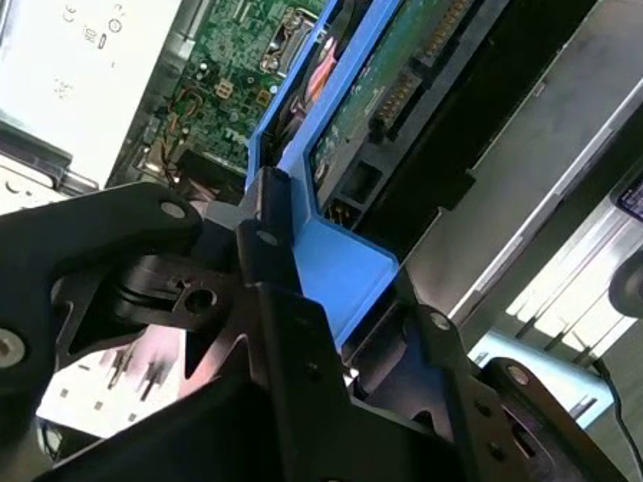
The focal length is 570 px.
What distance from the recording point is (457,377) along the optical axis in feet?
0.339

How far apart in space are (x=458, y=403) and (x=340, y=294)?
44 millimetres

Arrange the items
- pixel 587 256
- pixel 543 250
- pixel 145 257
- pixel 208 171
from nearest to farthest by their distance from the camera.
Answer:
pixel 145 257 < pixel 543 250 < pixel 208 171 < pixel 587 256

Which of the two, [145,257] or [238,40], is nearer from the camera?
[145,257]

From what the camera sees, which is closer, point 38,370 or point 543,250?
point 38,370

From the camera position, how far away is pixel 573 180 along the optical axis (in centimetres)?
33.7

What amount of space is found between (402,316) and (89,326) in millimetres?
69

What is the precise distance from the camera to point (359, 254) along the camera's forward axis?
12.9cm

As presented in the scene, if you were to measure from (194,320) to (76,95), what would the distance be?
243 mm

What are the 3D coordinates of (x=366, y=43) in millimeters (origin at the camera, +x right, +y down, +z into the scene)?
(11, -51, 150)

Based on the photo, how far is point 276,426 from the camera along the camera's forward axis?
7.1 cm

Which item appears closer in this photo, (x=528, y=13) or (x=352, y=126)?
(x=528, y=13)

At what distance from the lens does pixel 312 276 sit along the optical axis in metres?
0.131

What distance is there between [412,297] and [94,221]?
0.076m

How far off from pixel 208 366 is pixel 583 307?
573 millimetres

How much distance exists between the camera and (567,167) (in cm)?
33.9

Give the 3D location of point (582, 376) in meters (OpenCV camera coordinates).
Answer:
(0.269, 0.141, 0.600)

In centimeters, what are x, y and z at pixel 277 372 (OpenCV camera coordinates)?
(-0.6, 1.8, 7.9)

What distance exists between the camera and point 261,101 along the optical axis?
17.58 inches

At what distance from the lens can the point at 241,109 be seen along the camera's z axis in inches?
17.88

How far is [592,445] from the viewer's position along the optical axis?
0.362 feet

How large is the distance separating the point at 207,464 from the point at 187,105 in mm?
415

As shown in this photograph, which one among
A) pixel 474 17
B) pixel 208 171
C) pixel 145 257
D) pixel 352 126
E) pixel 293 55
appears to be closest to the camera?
pixel 145 257
